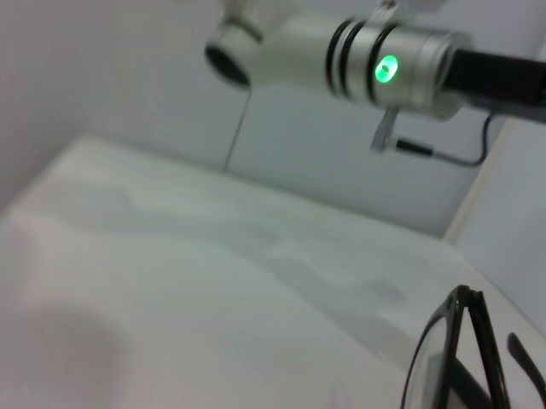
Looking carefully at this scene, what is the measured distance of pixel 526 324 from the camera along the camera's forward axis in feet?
1.792

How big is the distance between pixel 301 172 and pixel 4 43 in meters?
0.365

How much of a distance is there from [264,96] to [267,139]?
0.173 feet

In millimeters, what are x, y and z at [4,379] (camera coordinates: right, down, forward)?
(-131, 84, 250)

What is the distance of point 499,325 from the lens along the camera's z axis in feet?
1.703

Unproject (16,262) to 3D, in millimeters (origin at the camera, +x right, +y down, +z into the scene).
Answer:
(-169, 36, 337)

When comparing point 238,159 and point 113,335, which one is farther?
point 238,159

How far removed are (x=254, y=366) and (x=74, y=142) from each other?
353 mm

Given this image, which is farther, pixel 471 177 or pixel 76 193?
pixel 471 177

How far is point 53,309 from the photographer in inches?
12.14

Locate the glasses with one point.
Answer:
[451,358]

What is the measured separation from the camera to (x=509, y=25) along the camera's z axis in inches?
25.05

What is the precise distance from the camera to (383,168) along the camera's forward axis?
26.70 inches

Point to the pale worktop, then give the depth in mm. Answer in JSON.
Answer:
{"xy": [170, 256], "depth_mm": 416}

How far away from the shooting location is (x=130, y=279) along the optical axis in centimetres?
36.5

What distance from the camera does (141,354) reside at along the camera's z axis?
0.303 m

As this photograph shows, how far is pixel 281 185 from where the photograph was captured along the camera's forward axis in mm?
669

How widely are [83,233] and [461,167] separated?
1.631 feet
